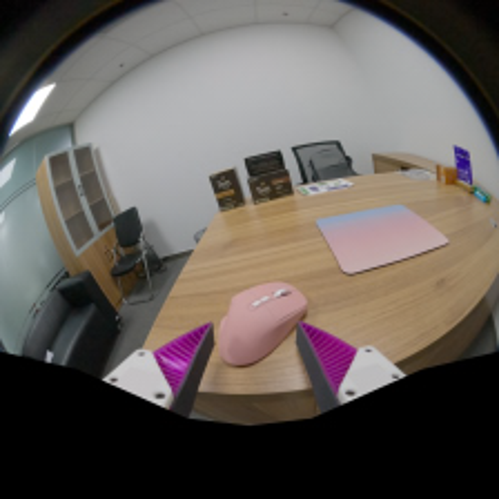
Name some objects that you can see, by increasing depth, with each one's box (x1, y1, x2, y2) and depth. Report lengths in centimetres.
1. pink computer mouse: [218, 283, 307, 365]; 20.0 cm
2. pink blue mouse pad: [316, 205, 448, 274]; 31.6 cm
3. black box: [245, 151, 285, 176]; 63.5 cm
4. black box: [247, 169, 294, 205]; 66.3 cm
5. black box: [209, 167, 245, 212]; 67.7 cm
6. black mesh office chair: [292, 140, 359, 183]; 125.1 cm
7. black mesh office chair: [111, 207, 163, 305]; 209.7 cm

